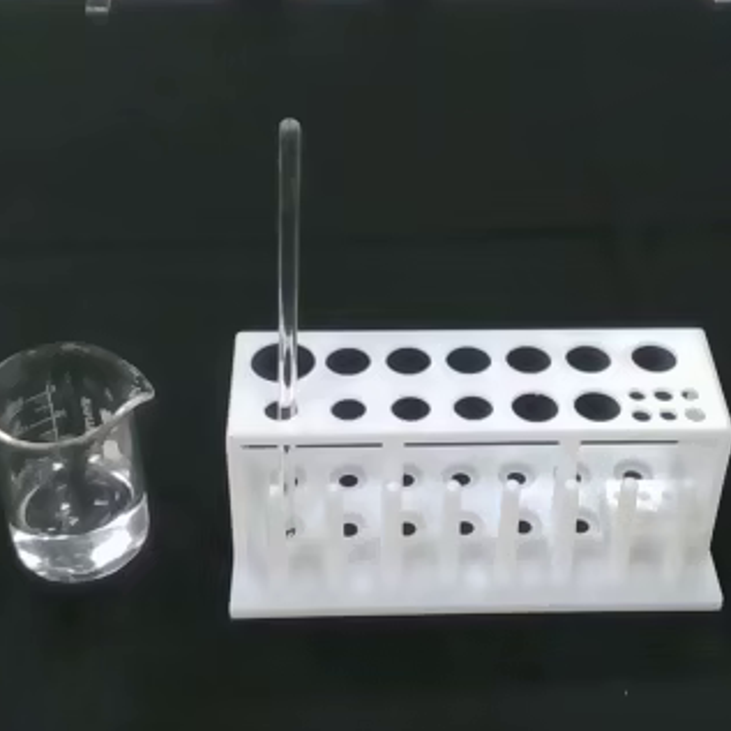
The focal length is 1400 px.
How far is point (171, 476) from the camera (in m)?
0.720
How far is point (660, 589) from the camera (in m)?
0.666
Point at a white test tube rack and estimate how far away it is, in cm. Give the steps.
Position in the image: (476, 471)
Opposite edges: (229, 474), (725, 471)
Size in pixels = √((725 − 229)² + (474 − 471)²) = 496 px
Physical size ≈ 22.7 cm
Distance from the camera = focal length × physical size ÷ size in pixels = 1400 × 22.7 ÷ 496 = 64.1 cm
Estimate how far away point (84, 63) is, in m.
1.035
